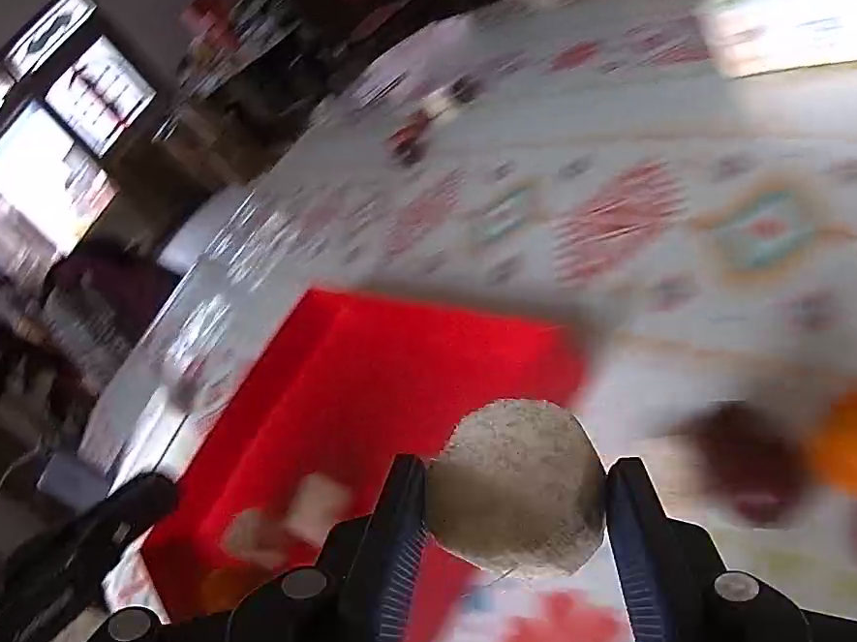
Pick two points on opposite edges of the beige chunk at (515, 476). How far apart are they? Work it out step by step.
True size ≈ 3.4 cm
Edges: (514, 574), (517, 400)
Apparent size = √((517 − 514)² + (574 − 400)²) = 174 px
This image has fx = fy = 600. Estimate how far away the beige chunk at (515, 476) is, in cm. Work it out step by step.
Distance = focal length × true size / apparent size = 600 × 3.4 / 174 = 11.7 cm
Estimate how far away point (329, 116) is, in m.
0.850
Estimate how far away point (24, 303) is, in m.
3.045
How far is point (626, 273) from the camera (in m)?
0.293
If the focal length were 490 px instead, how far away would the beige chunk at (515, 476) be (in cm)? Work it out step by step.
Distance = focal length × true size / apparent size = 490 × 3.4 / 174 = 9.6 cm
